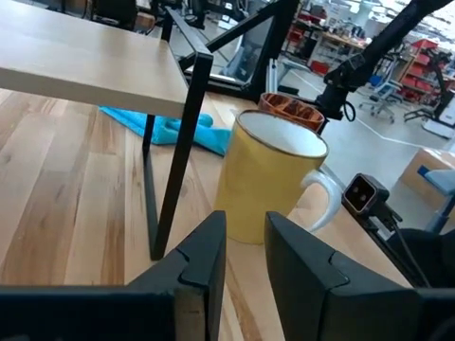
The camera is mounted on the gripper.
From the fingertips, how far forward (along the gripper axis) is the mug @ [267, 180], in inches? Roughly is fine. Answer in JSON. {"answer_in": 6}
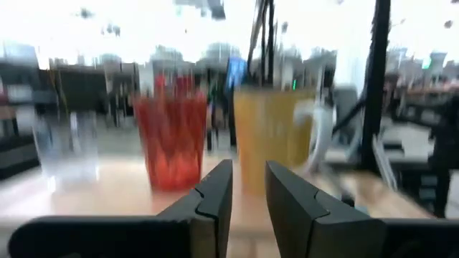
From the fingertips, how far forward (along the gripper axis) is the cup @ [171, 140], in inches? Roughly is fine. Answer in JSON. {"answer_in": 6}
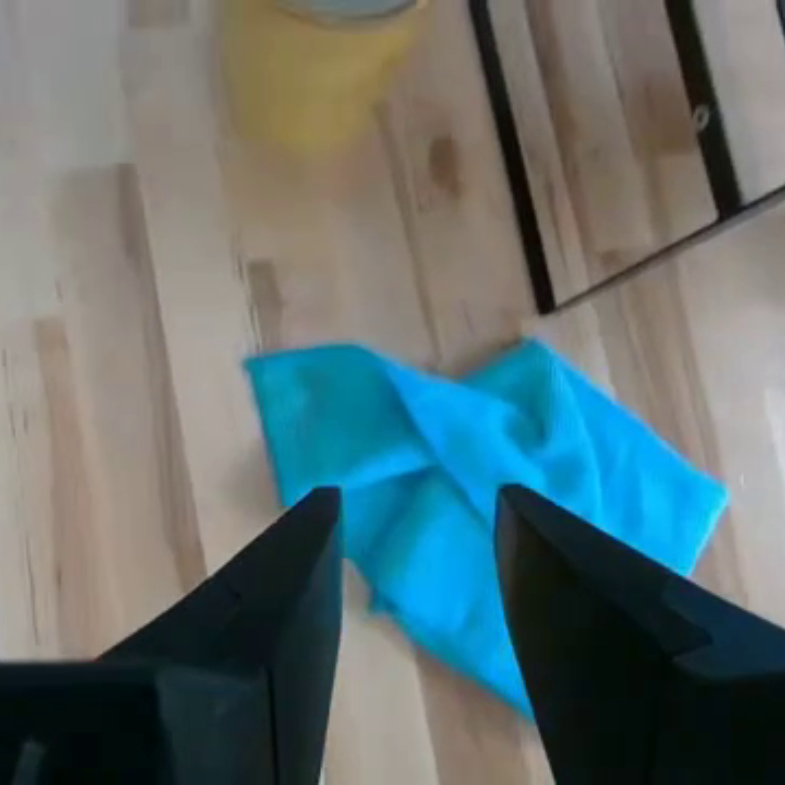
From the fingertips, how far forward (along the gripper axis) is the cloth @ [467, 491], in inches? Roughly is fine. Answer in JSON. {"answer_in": 8}
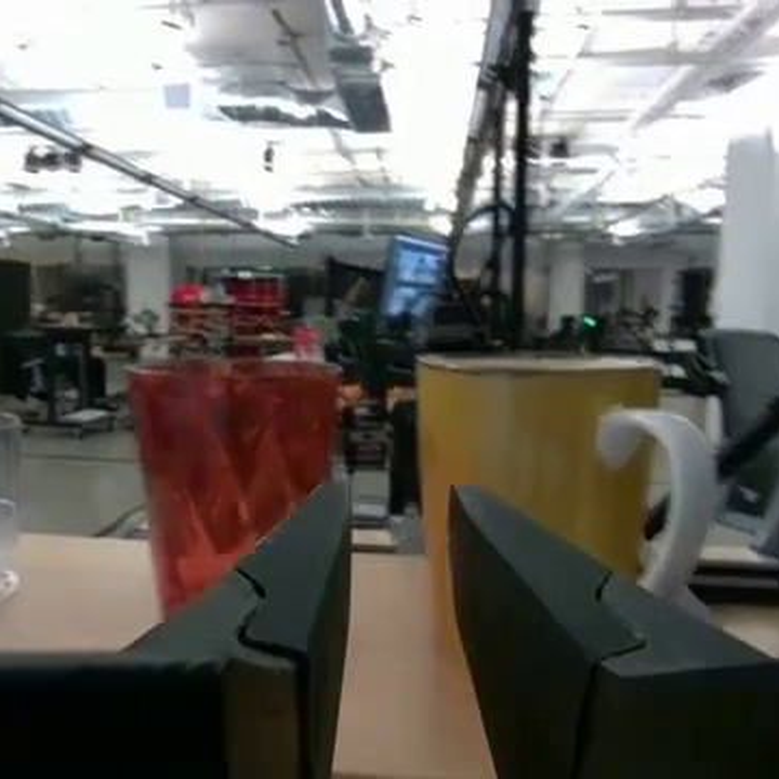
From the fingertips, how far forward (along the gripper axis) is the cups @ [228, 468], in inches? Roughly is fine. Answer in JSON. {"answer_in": 6}
